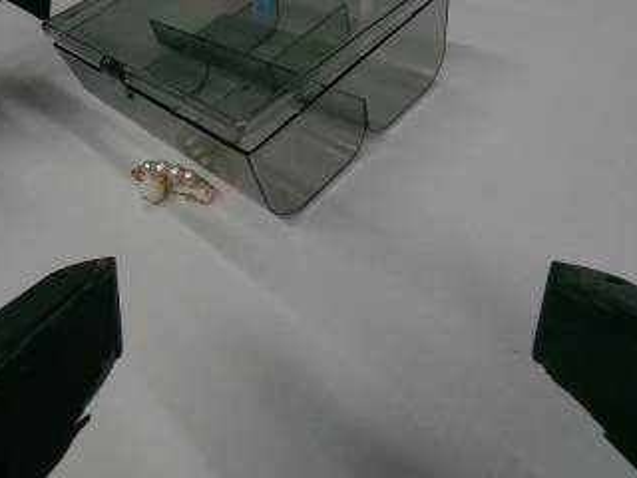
Measure how far point (204, 140) and point (285, 174) are from each other. Measure in m. Answer: My estimate is 0.037 meters.
Please identify which of point (132, 90) and point (512, 425) is nearest the camera. Answer: Point (512, 425) is closer.
Point (22, 78) — depth (m)? Answer: About 0.323 meters.
How far would I have to move to get from point (132, 90) to point (512, 425) in a straight line (m)? Answer: Around 0.197 meters, point to point.
